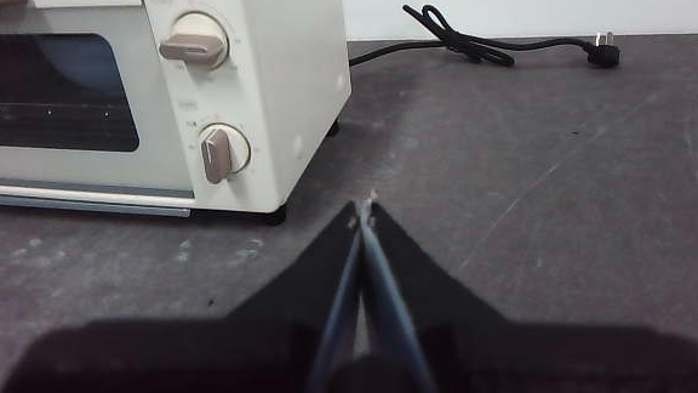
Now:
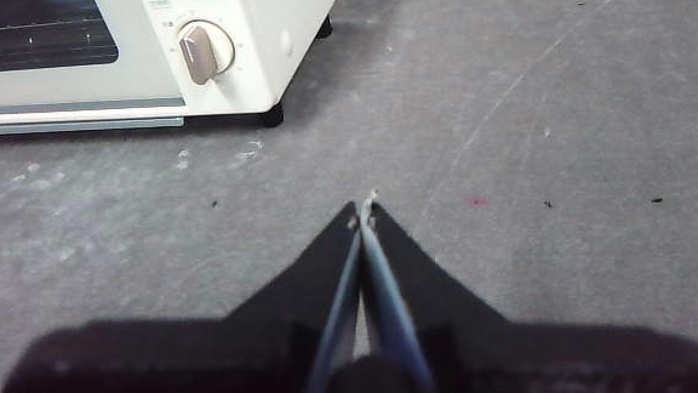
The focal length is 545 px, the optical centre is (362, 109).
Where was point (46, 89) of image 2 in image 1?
[62, 168]
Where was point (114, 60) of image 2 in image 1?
[133, 149]
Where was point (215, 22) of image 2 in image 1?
[236, 127]
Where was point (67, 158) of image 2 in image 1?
[69, 236]
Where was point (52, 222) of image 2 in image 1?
[49, 305]
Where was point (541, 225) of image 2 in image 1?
hidden
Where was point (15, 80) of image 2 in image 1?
[33, 157]
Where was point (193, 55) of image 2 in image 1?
[212, 156]
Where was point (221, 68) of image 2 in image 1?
[235, 169]
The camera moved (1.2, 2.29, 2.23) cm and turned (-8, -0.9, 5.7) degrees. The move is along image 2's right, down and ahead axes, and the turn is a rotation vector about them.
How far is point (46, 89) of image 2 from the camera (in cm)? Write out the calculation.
Match in image 1: (62, 168)
Lens distortion: small
With the camera's turn undone = (62, 168) rotated by (8, 0.9, -5.7) degrees = (79, 120)
Disparity in x = 79 - 46 = 33 px
Pixels from centre = 79 - 362 = -283 px
Depth = (focal length * move right - pixels from centre * move ahead) / disparity = (545 * 1.2 - (-283) * 2.23) / 33 = (654 - (-631.09)) / 33 = 1285.09 / 33 = 38.9 cm
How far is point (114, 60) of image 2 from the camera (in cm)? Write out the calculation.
Match in image 1: (133, 149)
Lens distortion: small
With the camera's turn undone = (133, 149) rotated by (8, 0.9, -5.7) degrees = (145, 95)
Disparity in y = 95 - 60 = 35 px
Pixels from centre = 95 - 109 = -14 px
Depth = (focal length * move down - pixels from centre * move ahead) / disparity = (545 * 2.29 - (-14) * 2.23) / 35 = (1248.05 - (-31.22)) / 35 = 1279.27 / 35 = 36.6 cm
